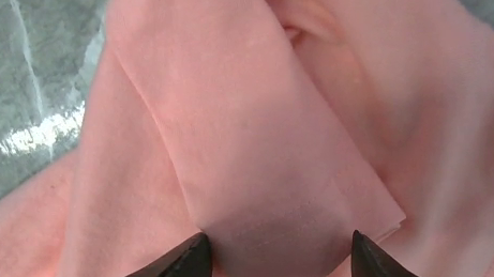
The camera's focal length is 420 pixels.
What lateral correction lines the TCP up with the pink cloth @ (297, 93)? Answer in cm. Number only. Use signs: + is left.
-0.6
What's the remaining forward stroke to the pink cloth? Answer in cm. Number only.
3.7
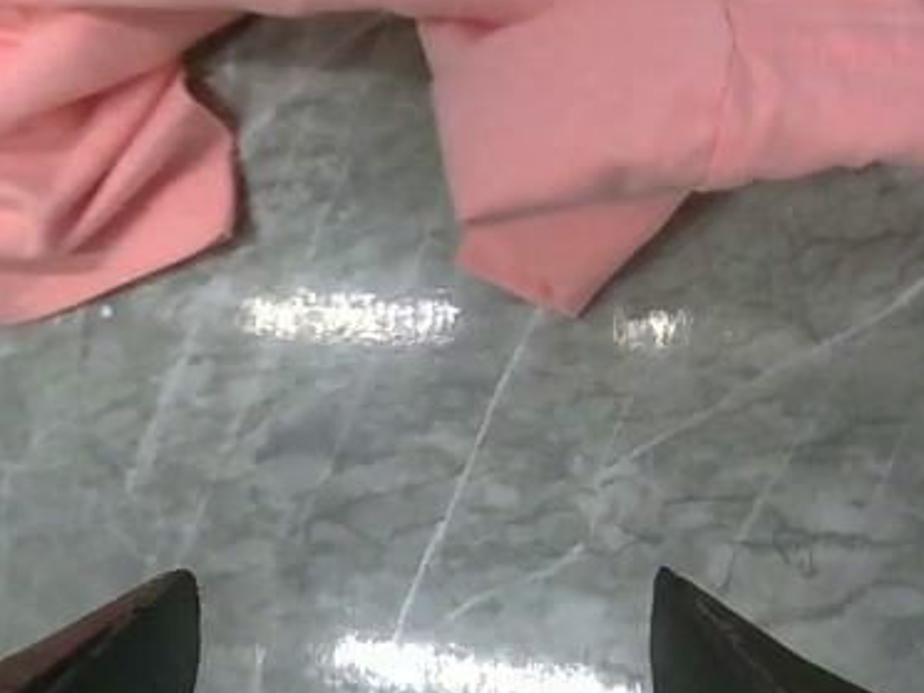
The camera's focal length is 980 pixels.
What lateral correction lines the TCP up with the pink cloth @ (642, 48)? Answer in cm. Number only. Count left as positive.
-3.9
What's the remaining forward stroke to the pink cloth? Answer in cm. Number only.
9.2
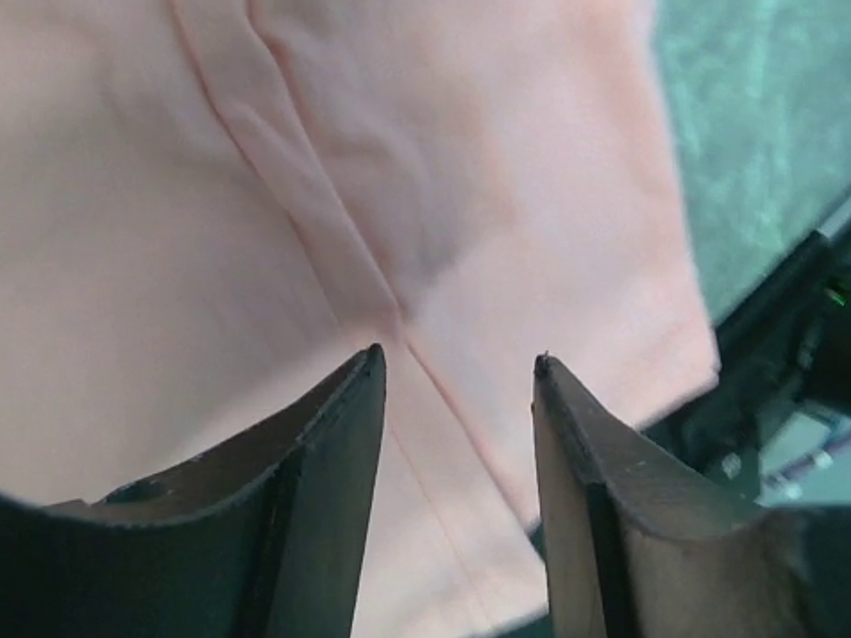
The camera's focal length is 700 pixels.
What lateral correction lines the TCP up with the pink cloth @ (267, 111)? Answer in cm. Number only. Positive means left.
+4.0
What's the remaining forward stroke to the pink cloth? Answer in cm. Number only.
3.7
